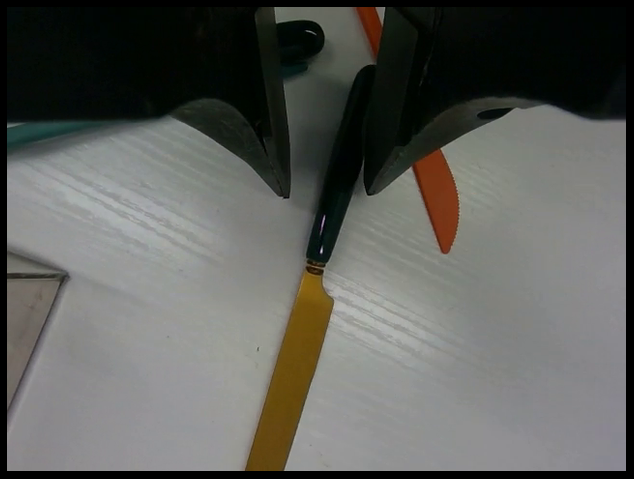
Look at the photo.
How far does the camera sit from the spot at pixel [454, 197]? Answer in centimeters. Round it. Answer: roughly 16 cm
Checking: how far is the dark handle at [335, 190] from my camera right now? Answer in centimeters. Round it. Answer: roughly 15 cm
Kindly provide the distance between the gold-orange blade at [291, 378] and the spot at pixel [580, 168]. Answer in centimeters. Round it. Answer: roughly 15 cm
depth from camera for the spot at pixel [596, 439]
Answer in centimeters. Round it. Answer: roughly 15 cm
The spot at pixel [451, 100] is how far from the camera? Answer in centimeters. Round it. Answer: roughly 6 cm
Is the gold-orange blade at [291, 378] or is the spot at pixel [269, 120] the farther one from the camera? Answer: the gold-orange blade at [291, 378]
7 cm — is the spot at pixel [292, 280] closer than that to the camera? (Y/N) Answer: N
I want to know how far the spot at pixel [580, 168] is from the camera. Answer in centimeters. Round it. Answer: roughly 16 cm
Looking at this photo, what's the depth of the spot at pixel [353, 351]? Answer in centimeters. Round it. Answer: roughly 15 cm
